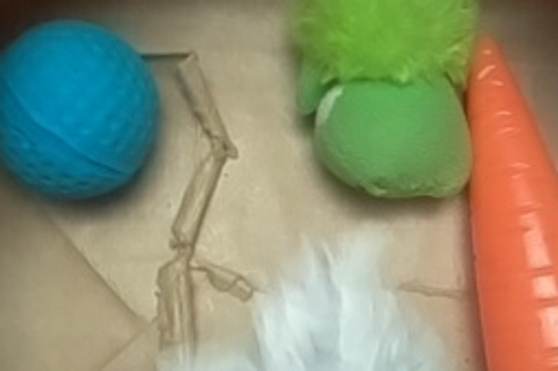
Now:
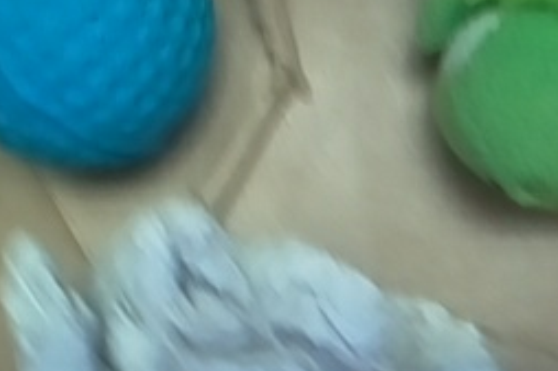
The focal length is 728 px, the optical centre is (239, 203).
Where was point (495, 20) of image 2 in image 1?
[339, 91]
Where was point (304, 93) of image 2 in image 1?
[233, 154]
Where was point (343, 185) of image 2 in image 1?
[268, 207]
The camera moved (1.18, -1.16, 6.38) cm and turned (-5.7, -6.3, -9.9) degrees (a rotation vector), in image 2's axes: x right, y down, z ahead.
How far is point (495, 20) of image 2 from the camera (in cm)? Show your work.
Same point in image 1: (339, 91)
Lens distortion: small
Corrected for the turn = (339, 91) rotated by (5.7, 6.3, 9.9) degrees = (450, 39)
Disparity in x = 450 − 495 = -45 px
Pixels from centre = 450 − 239 = 211 px
Depth = (focal length × move right − pixels from centre × move ahead) ÷ disparity = (728 × 1.18 − 211 × 6.38) ÷ (-45) = (859.04 − 1346.18) ÷ (-45) = -487.14 ÷ (-45) = 10.8 cm
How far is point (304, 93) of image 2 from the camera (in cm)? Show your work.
Same point in image 1: (233, 154)
Lens distortion: small
Corrected for the turn = (233, 154) rotated by (5.7, 6.3, 9.9) degrees = (328, 87)
Disparity in x = 328 − 304 = 24 px
Pixels from centre = 328 − 239 = 89 px
Depth = (focal length × move right − pixels from centre × move ahead) ÷ disparity = (728 × 1.18 − 89 × 6.38) ÷ 24 = (859.04 − 567.82) ÷ 24 = 291.22 ÷ 24 = 12.1 cm
